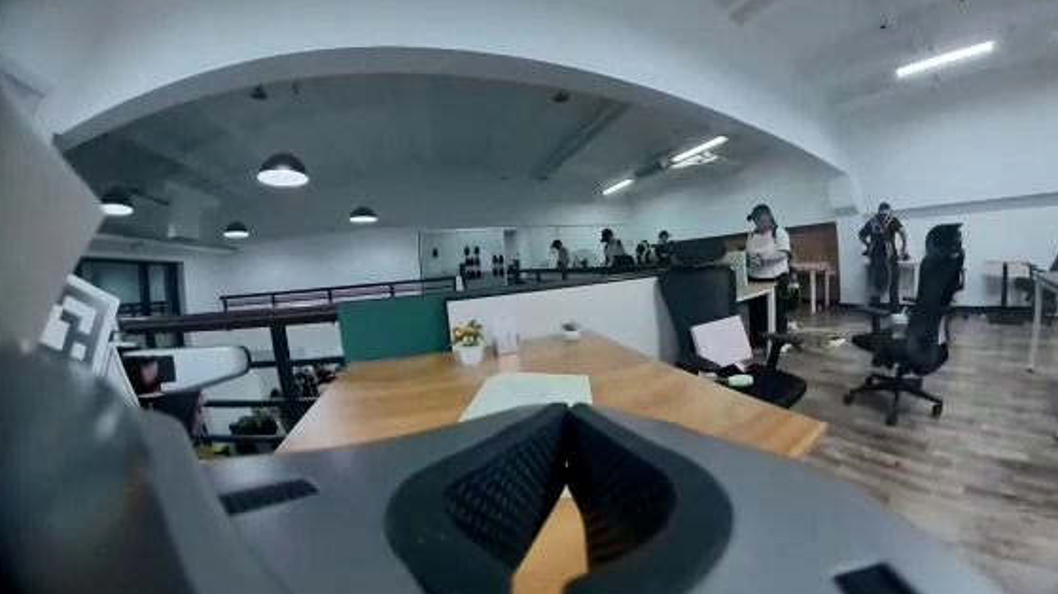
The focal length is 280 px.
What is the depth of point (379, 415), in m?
0.555
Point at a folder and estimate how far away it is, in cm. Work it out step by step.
Position in the image: (527, 394)
Edges: (474, 398), (589, 382)
Span in pixels = sqrt((589 - 474)^2 + (398 - 382)^2) = 116 px
Actual span ≈ 24.7 cm
Depth = focal length * actual span / span in pixels = 280 * 24.7 / 116 = 59.6 cm
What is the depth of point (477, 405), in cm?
50.3
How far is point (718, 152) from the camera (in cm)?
495.6
